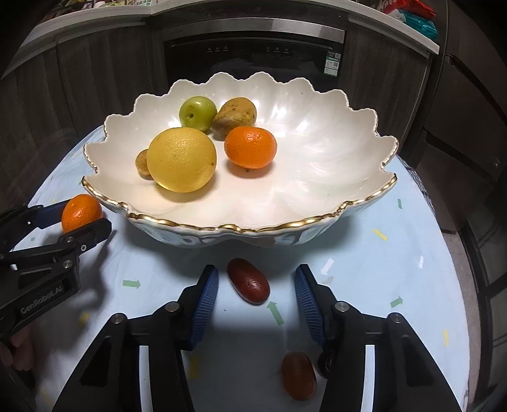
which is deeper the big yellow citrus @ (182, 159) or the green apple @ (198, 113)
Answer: The more distant is the green apple.
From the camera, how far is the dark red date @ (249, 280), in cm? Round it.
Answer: Depth: 11 cm.
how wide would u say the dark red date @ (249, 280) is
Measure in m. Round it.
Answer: Just about 0.02 m.
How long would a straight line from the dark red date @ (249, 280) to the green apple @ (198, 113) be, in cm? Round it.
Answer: I get 20 cm.
